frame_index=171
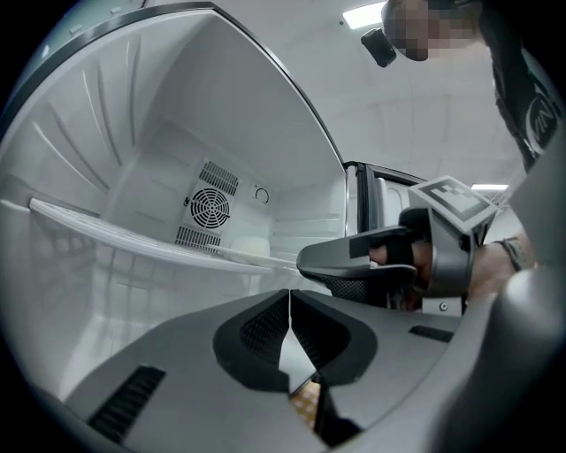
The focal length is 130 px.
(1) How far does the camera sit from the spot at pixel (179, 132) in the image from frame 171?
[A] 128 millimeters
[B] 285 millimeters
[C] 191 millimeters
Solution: [C]
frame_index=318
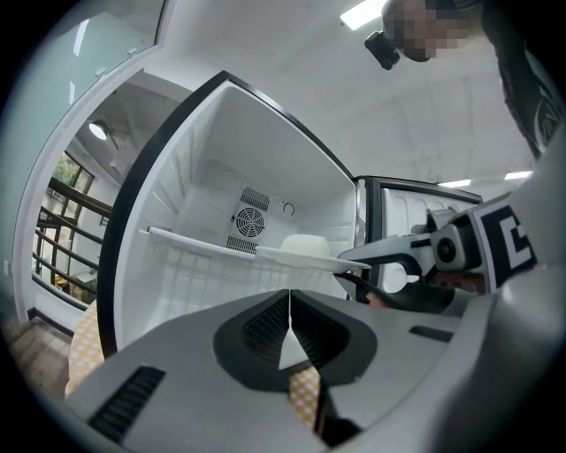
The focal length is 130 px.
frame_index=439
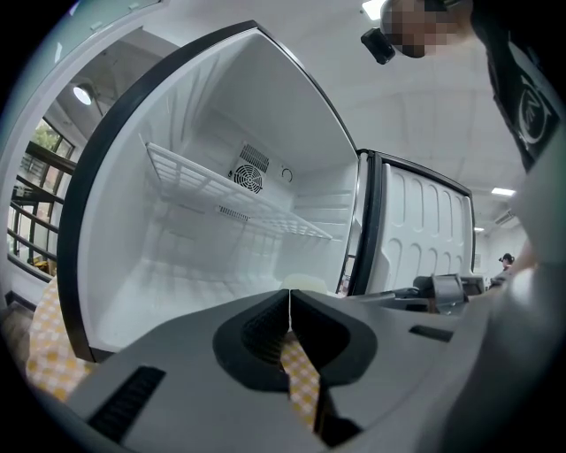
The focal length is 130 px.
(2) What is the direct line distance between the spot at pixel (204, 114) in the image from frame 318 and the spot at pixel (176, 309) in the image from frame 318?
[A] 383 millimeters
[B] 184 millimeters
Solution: [A]
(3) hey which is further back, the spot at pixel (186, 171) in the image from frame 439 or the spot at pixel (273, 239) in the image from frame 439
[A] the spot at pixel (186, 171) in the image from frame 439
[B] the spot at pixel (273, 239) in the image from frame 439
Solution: [B]
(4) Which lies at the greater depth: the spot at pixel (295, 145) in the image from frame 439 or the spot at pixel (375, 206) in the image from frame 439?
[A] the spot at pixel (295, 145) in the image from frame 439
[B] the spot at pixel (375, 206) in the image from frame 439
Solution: [A]
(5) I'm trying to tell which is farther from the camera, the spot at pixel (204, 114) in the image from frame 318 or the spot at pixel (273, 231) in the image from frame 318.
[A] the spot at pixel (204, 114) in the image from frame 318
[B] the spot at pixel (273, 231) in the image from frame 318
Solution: [B]
